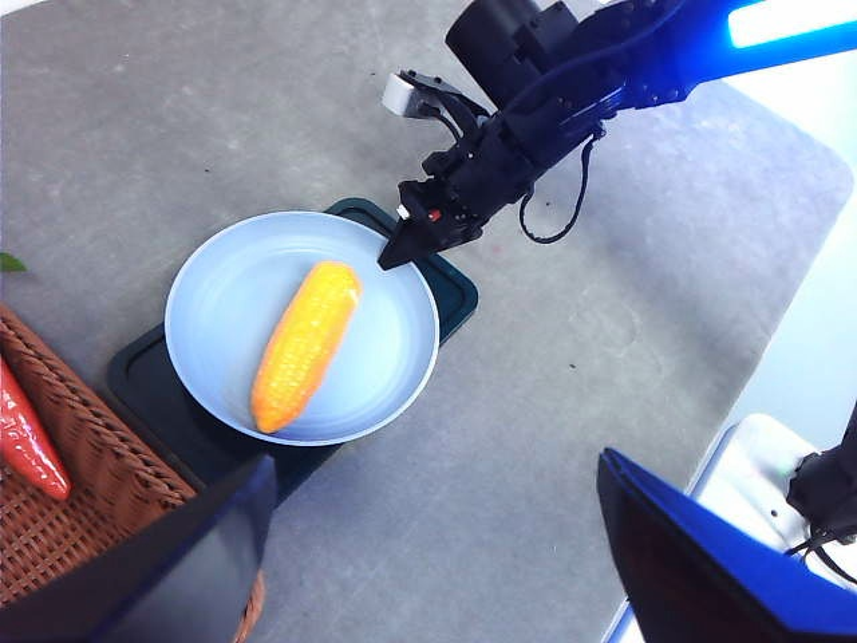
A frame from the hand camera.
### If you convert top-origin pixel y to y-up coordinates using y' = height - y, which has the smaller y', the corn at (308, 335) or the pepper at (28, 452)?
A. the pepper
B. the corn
A

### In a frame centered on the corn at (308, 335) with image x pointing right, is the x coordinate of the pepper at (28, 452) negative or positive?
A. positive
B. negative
B

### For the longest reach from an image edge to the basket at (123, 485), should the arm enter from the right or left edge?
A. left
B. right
B

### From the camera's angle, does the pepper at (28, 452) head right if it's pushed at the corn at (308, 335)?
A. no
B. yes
B

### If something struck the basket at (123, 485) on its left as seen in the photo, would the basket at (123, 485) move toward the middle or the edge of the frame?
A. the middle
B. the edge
A

